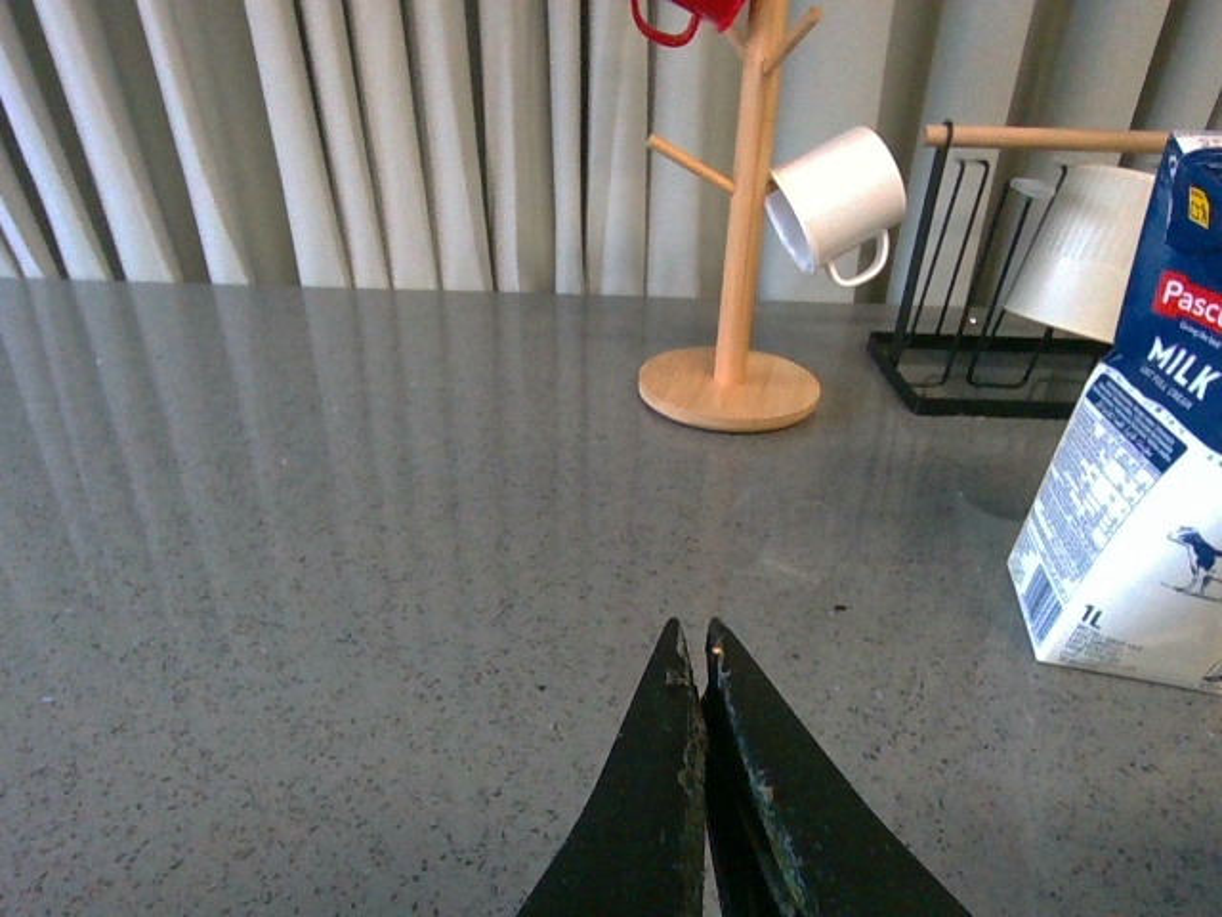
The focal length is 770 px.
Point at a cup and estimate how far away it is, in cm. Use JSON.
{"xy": [837, 199], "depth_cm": 46.0}
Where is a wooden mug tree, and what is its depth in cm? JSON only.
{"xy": [728, 386], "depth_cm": 53.0}
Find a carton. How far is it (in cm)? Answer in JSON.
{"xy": [1117, 549], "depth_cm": 28.2}
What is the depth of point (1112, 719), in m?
0.292
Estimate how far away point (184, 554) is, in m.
0.374
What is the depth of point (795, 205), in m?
0.459
